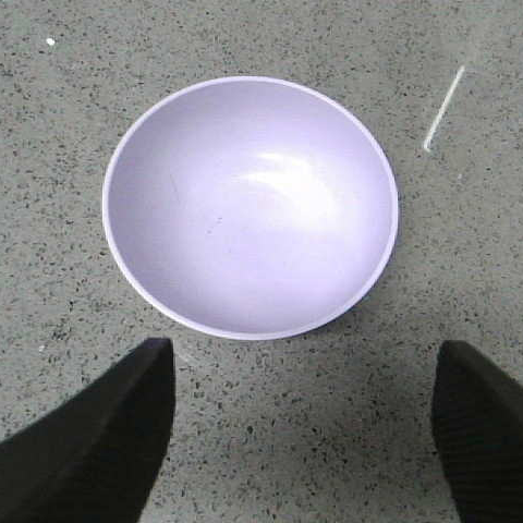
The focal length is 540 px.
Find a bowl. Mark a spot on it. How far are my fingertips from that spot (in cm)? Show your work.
Where the fingertips would meet: pixel (309, 379), depth ≈ 12.0 cm
Bowl: pixel (250, 191), depth ≈ 29.7 cm
Forward = object depth - fingertip depth = 29.7 - 12.0 = 17.7 cm
Right of the fingertips ≈ -3.2 cm
Down from the fingertips ≈ -5.9 cm
Distance = sqrt(forward^2 + right^2 + down^2) = sqrt(17.7^2 + (-3.2)^2 + (-5.9)^2) = 18.9 cm
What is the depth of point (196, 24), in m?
0.357
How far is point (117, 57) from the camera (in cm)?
34.0
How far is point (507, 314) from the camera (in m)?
0.303
